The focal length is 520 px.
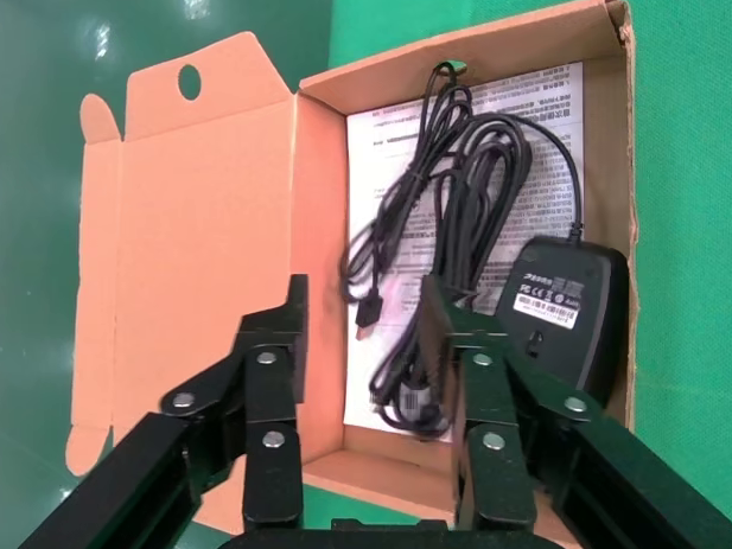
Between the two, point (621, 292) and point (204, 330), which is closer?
point (621, 292)

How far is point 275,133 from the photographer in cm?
30.4

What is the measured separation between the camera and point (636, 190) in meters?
0.24

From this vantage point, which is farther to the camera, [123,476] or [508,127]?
[508,127]

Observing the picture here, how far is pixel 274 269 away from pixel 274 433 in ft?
0.70

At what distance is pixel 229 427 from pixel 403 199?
0.628ft

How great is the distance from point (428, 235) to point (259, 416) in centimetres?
20.0

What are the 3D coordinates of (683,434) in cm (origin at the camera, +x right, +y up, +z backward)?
(14.0, -7.1, -23.3)

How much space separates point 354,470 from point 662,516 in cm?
23.1

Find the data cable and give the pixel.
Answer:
(471, 205)

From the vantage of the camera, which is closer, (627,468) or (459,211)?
(627,468)

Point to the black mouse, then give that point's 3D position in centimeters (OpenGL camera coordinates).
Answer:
(558, 318), at (8.1, -1.9, -22.4)

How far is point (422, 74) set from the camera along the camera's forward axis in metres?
0.27

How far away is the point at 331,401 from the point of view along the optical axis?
0.31 metres

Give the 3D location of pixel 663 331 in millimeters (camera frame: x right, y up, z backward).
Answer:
(132, -25, -235)

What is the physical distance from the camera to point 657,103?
23.6cm

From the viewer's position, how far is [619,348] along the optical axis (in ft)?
0.75

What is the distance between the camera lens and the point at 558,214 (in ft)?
0.83

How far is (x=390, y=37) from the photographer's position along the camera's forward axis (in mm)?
307
